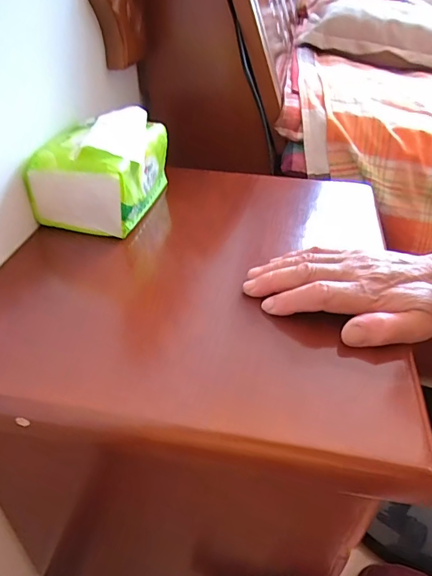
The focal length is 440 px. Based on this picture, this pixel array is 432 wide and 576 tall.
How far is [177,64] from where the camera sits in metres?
0.752

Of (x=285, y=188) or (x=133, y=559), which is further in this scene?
(x=133, y=559)

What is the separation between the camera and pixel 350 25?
1.014 m

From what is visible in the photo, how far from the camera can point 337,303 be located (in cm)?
32.2

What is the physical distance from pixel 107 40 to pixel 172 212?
0.762 ft

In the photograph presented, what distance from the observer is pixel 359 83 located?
34.94 inches

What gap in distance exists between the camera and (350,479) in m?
0.256

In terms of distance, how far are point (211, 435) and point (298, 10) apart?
164.0 centimetres

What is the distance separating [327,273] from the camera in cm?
33.9

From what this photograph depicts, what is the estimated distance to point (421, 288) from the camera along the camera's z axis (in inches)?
12.83

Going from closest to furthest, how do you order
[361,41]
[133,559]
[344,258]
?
[344,258], [133,559], [361,41]

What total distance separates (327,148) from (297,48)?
0.497m

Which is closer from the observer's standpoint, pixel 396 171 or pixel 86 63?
pixel 86 63

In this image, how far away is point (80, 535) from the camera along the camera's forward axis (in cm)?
69.4

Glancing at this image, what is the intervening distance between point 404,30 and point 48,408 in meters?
1.140

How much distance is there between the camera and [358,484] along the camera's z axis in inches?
10.12

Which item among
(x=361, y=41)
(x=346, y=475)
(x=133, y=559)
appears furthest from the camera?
(x=361, y=41)

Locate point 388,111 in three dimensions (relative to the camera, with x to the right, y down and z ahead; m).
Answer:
(0.286, -0.292, 0.730)

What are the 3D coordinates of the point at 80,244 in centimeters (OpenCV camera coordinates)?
(-13.1, -4.3, 42.5)

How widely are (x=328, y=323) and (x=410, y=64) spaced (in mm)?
917

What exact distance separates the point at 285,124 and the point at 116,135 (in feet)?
1.019

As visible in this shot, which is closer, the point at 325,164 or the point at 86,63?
the point at 86,63

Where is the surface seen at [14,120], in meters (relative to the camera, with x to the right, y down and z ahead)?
(-0.458, -0.381, 0.997)
